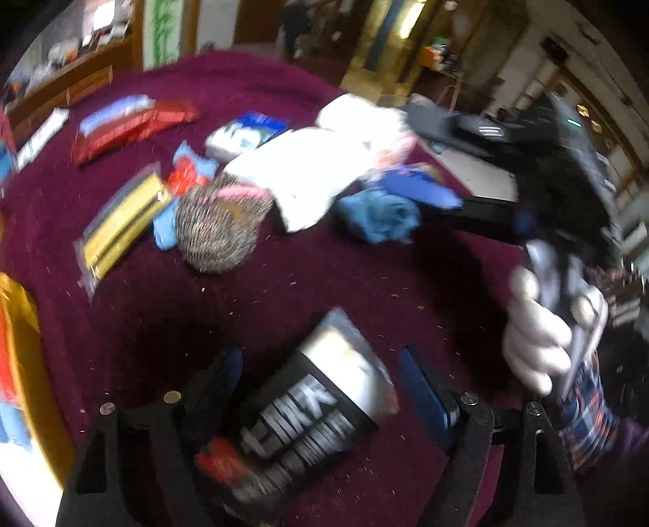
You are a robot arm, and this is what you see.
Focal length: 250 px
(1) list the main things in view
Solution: snack packets, bunched cloths, yellow-edged container, grippers, gloved hand
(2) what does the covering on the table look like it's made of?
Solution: dark maroon fabric
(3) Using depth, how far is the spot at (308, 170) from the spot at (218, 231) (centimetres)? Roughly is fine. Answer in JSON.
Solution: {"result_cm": 8}
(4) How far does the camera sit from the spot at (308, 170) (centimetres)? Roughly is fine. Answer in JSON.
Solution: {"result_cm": 17}
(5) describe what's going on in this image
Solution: A gripper is over a black and silver packet on a maroon-covered table scattered with wrappers and cloths, while a white-gloved hand holds another gripper device on the right.
